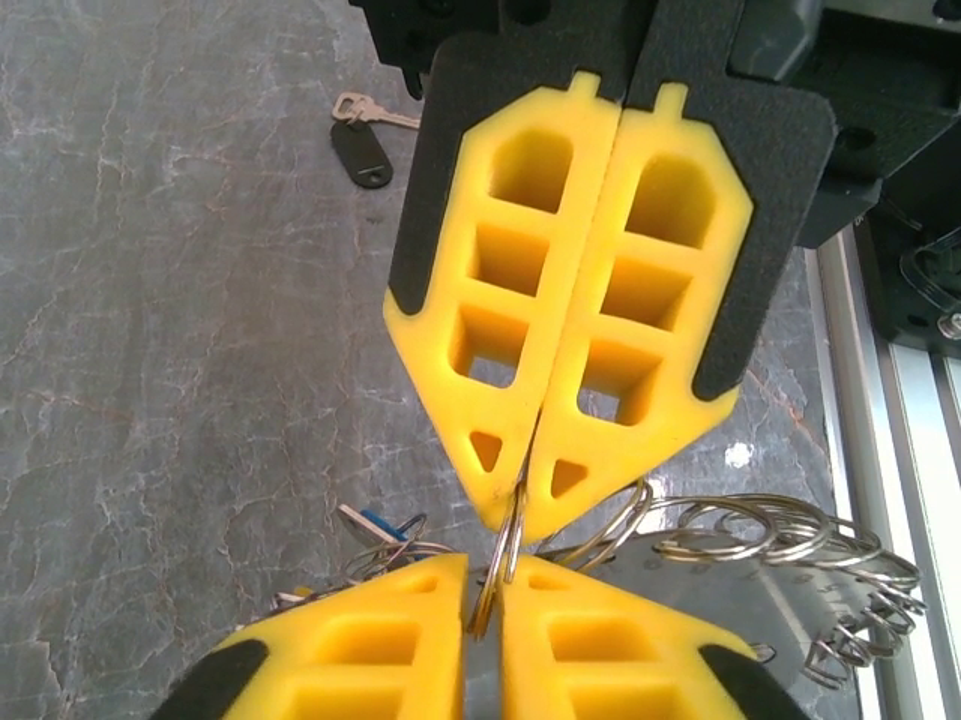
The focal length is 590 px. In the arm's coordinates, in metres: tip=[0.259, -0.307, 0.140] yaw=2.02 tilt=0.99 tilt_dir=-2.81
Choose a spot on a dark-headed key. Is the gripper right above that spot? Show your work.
Dark-headed key: pixel (361, 150)
Where the gripper would land: (420, 646)
Gap right in the picture ≈ -0.042 m
Gap up in the picture ≈ 0.232 m
Picture right, in the arm's axes = (cos(yaw), sin(yaw)) = (cos(2.02), sin(2.02)) = (-0.434, 0.901)
Picture up, in the arm's axes = (-sin(yaw), cos(yaw)) = (-0.901, -0.434)
Move = gap right × picture right + gap up × picture up = -0.042 × (-0.434, 0.901) + 0.232 × (-0.901, -0.434) = (-0.191, -0.139) m
Target = tip + move = (0.259, -0.307) + (-0.191, -0.139) = (0.068, -0.446) m
Distance to move = √((-0.191)² + (-0.139)²) = 0.236 m
Lined up (within 0.02 m)? 0.236 ≥ 0.02, so no
